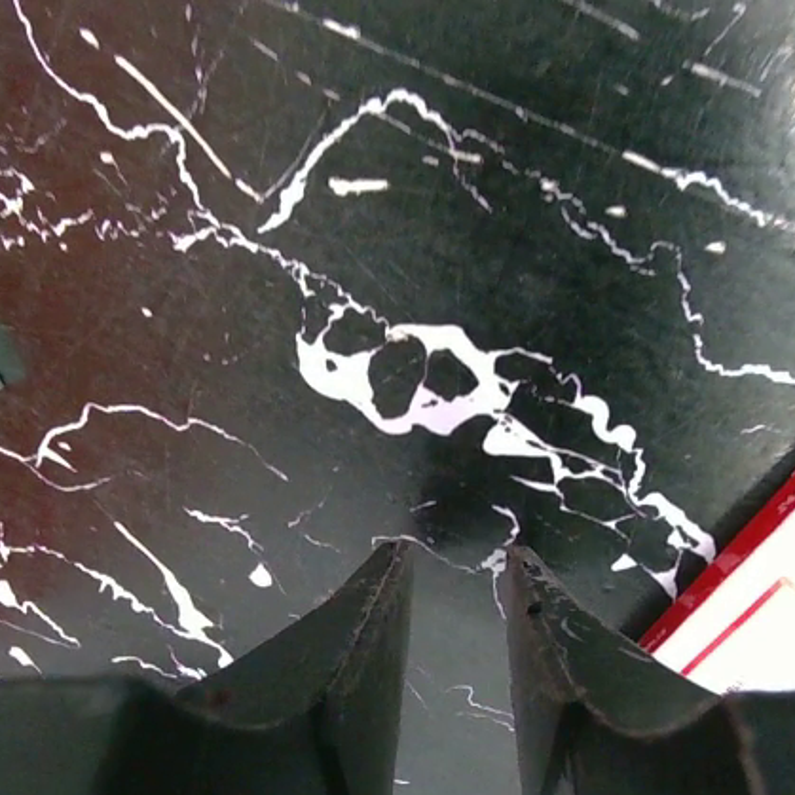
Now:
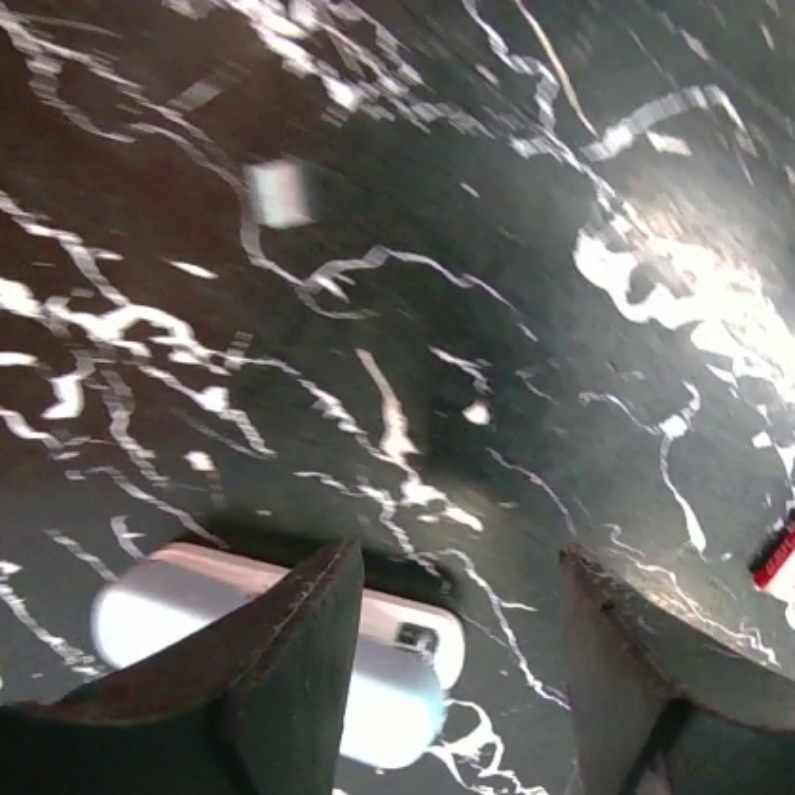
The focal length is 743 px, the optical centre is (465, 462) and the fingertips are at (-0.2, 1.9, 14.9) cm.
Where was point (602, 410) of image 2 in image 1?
[401, 554]
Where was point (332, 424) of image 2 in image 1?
[125, 605]
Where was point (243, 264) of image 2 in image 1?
out of view
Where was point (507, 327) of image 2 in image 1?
[253, 471]
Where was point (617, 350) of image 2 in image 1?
[390, 475]
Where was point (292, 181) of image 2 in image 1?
out of view
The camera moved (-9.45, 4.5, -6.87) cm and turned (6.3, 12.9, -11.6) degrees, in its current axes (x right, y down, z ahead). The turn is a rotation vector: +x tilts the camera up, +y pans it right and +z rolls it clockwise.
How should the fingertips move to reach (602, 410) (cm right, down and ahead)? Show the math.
Same point in image 1: (401, 554)
Lens distortion: small
Without the rotation = (401, 554) rotated by (-6.3, -12.9, 11.6) degrees = (197, 611)
Parallax in x = 197 - 602 = -405 px
Pixels from centre = 197 - 465 = -268 px
Depth = (focal length · move right - pixels from centre · move ahead) / parallax = (743 · (-9.45) - (-268) · (-6.87)) / (-405) = (-7021.35 - 1841.16) / (-405) = -8862.51 / (-405) = 21.9 cm
Right of the camera = (x - centre x) · depth / focal length = (602 - 465) · 21.9 / 743 = 4.0 cm
Down from the camera = (y - centre y) · depth / focal length = (410 - 462) · 21.9 / 743 = -1.5 cm
From the fingertips = (right, down, depth) - fingertips = (4.0, -1.5, 21.9) - (-0.2, 1.9, 14.9) = (4.2, -3.4, 7.0) cm
Between the fingers? no
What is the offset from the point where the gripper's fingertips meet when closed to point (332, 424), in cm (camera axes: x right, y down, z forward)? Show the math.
Same point in image 1: (125, 605)
Lens distortion: small
Without the rotation = (125, 605) rotated by (-6.3, -12.9, 11.6) degrees = (-153, 616)
Parallax in x = -153 - 332 = -485 px
Pixels from centre = -153 - 465 = -618 px
Depth = (focal length · move right - pixels from centre · move ahead) / parallax = (743 · (-9.45) - (-618) · (-6.87)) / (-485) = (-7021.35 - 4245.66) / (-485) = -11267.01 / (-485) = 23.2 cm
Right of the camera = (x - centre x) · depth / focal length = (332 - 465) · 23.2 / 743 = -4.2 cm
Down from the camera = (y - centre y) · depth / focal length = (424 - 462) · 23.2 / 743 = -1.2 cm
From the fingertips = (right, down, depth) - fingertips = (-4.2, -1.2, 23.2) - (-0.2, 1.9, 14.9) = (-4.0, -3.1, 8.3) cm
Between the fingers? no
